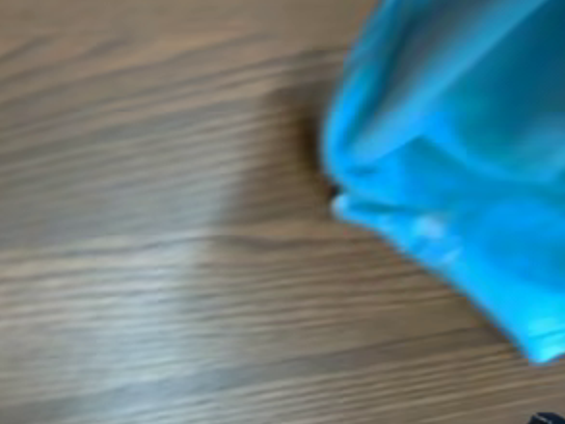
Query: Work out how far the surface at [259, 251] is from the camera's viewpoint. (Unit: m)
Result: It's about 0.330 m away.
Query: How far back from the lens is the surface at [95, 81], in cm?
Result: About 33.3 cm from the camera.
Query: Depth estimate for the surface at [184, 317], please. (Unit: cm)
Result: I'd say 30.5 cm.
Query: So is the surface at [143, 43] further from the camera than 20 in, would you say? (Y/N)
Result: N
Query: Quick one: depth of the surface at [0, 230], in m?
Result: Looks like 0.291 m.
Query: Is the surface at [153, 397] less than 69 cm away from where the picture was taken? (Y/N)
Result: Y
